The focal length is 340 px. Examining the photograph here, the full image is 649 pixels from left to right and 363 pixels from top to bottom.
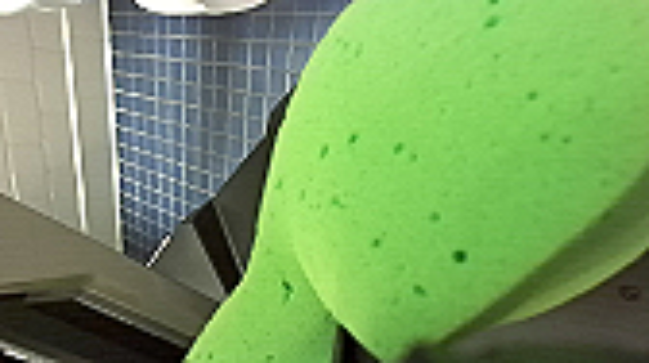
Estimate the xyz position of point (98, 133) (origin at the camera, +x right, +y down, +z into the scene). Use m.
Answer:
(-0.639, -0.151, 0.989)

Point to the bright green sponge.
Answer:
(453,164)

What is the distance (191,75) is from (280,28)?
27.4 centimetres

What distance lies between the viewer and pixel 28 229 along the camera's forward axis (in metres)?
0.215

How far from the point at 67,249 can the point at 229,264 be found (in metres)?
0.270

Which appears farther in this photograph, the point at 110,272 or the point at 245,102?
the point at 245,102

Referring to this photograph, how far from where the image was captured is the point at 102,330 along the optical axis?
0.706ft

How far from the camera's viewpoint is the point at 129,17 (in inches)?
34.59

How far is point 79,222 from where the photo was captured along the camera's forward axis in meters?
1.021

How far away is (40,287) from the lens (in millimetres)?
206

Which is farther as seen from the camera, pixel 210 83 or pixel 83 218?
pixel 83 218

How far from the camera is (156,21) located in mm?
826

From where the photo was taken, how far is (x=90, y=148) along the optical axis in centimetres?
98.7

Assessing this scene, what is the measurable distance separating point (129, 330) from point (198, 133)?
0.663m

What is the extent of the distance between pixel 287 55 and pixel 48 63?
25.90 inches

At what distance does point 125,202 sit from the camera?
42.37 inches

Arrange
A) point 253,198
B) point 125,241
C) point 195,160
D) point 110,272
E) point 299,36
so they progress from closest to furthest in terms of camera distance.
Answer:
point 110,272 < point 253,198 < point 299,36 < point 195,160 < point 125,241

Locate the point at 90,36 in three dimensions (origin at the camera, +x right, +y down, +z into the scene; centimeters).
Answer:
(-60.5, -39.9, 90.3)
